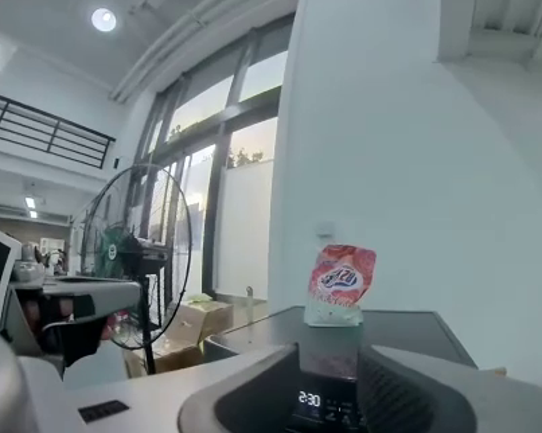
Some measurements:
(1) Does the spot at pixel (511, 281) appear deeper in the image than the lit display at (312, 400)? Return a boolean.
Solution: True
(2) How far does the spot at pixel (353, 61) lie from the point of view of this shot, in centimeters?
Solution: Roughly 133.3 cm.
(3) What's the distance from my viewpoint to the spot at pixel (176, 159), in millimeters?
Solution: Estimated at 3050 mm.
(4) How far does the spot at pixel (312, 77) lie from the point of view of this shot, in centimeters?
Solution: Its depth is about 150.2 cm.
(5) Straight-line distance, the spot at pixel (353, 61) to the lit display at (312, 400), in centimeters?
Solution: I'd say 194.5 cm.
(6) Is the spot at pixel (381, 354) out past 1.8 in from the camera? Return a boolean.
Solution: True
